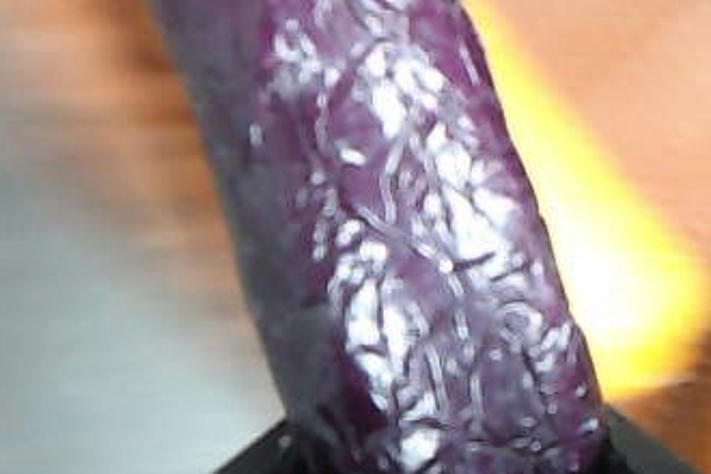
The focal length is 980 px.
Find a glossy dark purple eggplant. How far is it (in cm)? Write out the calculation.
Location: (397, 266)
Opposite edges: (237, 259), (525, 168)
Size in the image = √((525 - 237)² + (259 - 168)²) = 302 px
True size ≈ 3.4 cm
Distance = focal length × true size / size in the image = 980 × 3.4 / 302 = 11.0 cm
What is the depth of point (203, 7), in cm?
10.5
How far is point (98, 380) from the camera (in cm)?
33.7
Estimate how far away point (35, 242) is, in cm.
34.8
